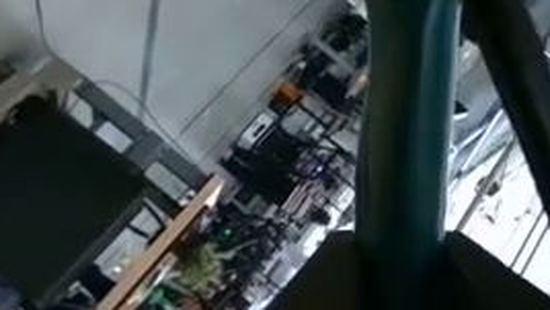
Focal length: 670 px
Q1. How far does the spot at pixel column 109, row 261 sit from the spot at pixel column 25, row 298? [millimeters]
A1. 461 millimeters

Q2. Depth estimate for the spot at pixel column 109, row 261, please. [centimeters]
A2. 272.6 centimeters

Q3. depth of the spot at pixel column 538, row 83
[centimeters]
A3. 7.9 centimeters

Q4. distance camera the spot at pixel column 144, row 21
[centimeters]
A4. 325.3 centimeters

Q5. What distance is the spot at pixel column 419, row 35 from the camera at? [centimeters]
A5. 9.0 centimeters

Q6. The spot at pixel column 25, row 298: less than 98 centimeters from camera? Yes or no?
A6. No

